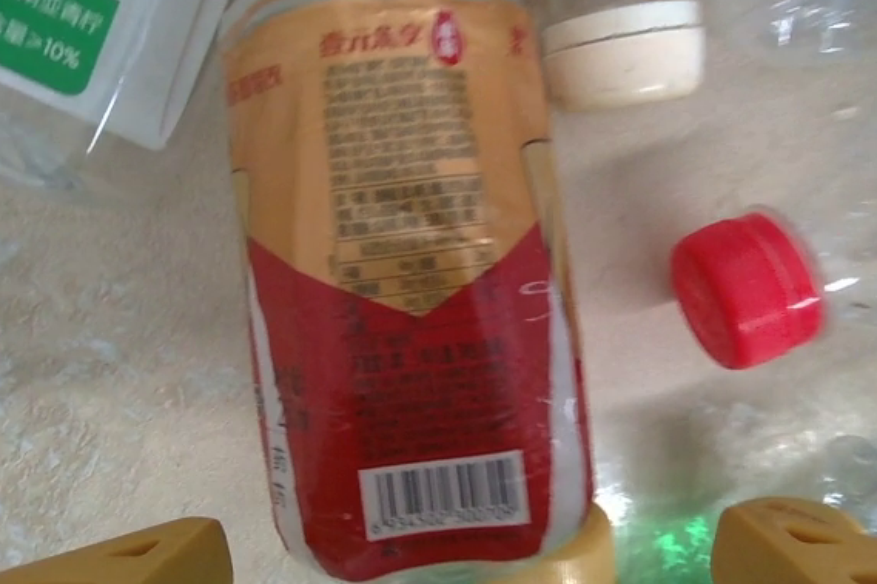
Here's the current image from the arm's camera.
Q: need width of the red cap
A: 28 mm
